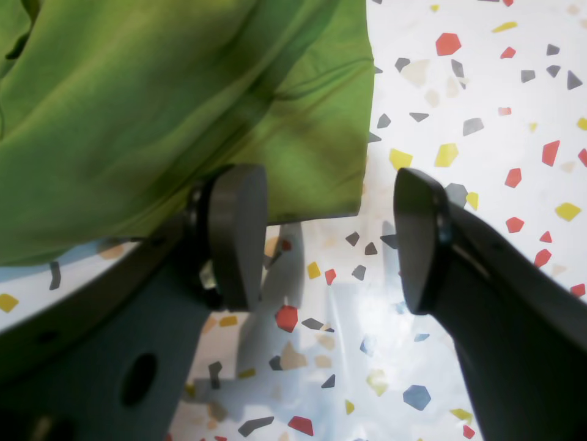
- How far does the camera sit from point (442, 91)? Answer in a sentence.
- The range from the camera to point (442, 91) is 17.4 cm.
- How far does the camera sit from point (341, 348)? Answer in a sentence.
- The range from the camera to point (341, 348) is 18.1 cm.
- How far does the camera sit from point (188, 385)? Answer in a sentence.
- The range from the camera to point (188, 385) is 18.8 cm.
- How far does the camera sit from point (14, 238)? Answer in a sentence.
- The range from the camera to point (14, 238) is 15.1 cm.
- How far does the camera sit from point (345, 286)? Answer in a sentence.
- The range from the camera to point (345, 286) is 18.0 cm.
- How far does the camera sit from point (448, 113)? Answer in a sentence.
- The range from the camera to point (448, 113) is 17.4 cm.
